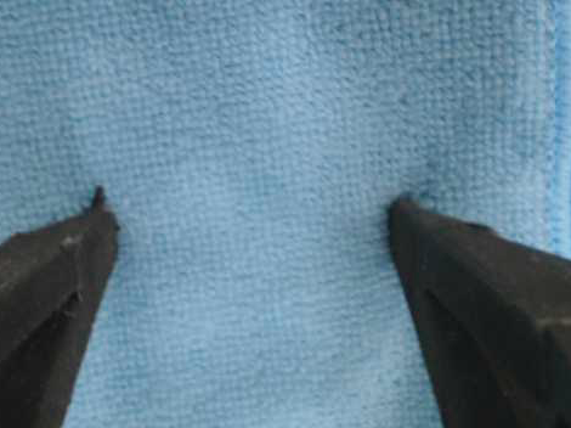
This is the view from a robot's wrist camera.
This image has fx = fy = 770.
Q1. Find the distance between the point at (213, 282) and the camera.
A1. 13.9cm.

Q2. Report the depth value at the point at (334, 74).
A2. 12.9cm.

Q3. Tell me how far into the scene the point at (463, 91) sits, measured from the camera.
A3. 13.0cm.

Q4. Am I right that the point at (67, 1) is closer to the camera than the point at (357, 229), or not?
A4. Yes.

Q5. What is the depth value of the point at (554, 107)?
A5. 13.2cm.

